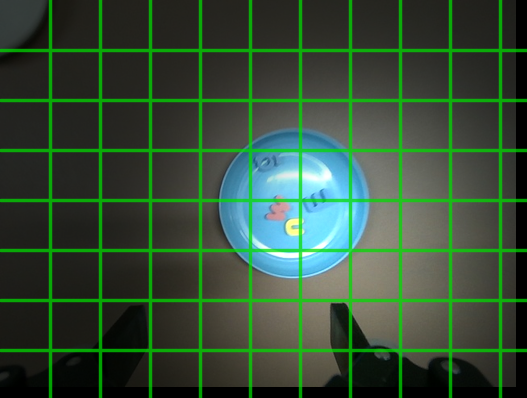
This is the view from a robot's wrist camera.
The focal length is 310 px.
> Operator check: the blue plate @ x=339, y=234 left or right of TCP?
right
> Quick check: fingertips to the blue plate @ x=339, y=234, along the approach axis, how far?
26.1 cm
